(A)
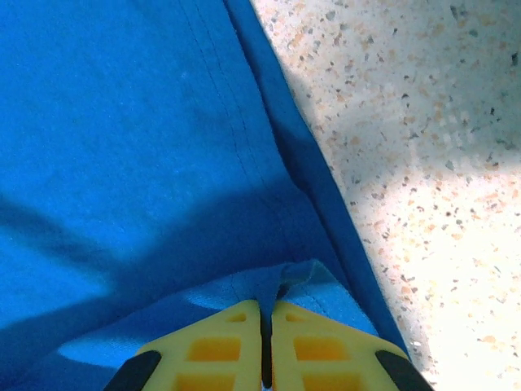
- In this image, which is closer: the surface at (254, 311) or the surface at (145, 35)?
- The surface at (254, 311)
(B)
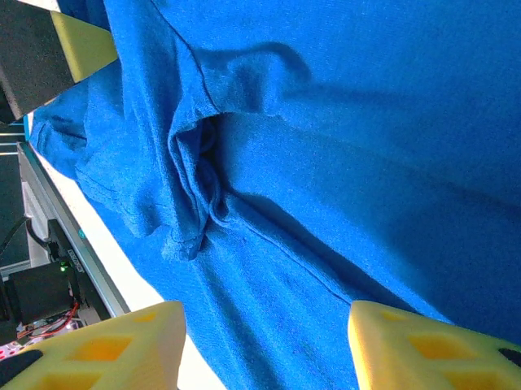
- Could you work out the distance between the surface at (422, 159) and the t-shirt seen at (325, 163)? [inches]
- 1.3 inches
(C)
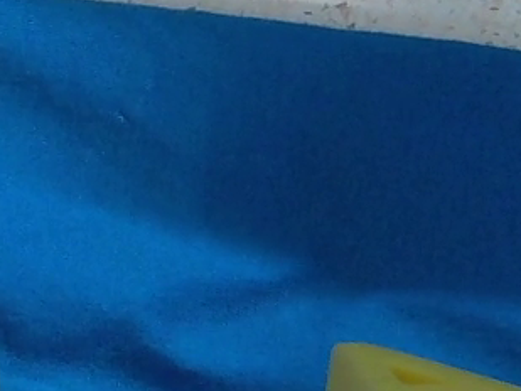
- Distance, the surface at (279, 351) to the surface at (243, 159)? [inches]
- 1.6 inches
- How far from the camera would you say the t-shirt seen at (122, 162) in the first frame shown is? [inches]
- 6.4 inches
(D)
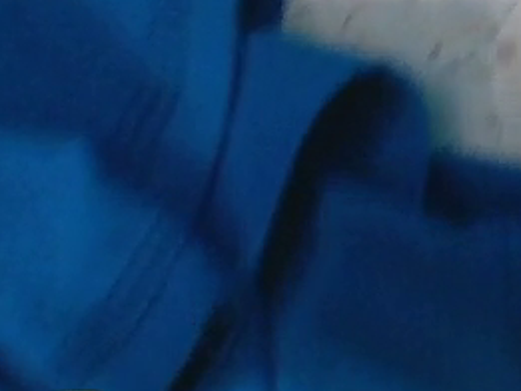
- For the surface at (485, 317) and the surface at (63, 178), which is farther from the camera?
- The surface at (63, 178)
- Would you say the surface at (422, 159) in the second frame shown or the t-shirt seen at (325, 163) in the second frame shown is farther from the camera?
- The t-shirt seen at (325, 163) in the second frame shown
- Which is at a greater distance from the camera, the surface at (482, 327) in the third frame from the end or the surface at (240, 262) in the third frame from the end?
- The surface at (240, 262) in the third frame from the end
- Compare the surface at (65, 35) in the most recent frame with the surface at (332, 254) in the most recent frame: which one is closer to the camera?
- The surface at (332, 254) in the most recent frame
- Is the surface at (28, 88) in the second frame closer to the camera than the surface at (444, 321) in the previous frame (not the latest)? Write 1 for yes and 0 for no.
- 0
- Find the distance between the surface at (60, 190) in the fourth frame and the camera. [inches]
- 4.9 inches
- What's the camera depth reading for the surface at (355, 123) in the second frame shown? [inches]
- 4.0 inches
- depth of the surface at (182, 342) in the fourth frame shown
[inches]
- 4.8 inches
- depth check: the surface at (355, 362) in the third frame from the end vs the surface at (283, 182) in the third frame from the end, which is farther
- The surface at (283, 182) in the third frame from the end
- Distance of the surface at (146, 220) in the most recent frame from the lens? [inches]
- 4.9 inches
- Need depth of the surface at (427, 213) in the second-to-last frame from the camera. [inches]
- 5.5 inches
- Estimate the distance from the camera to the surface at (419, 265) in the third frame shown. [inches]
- 5.5 inches
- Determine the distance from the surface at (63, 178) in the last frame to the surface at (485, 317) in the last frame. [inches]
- 2.6 inches
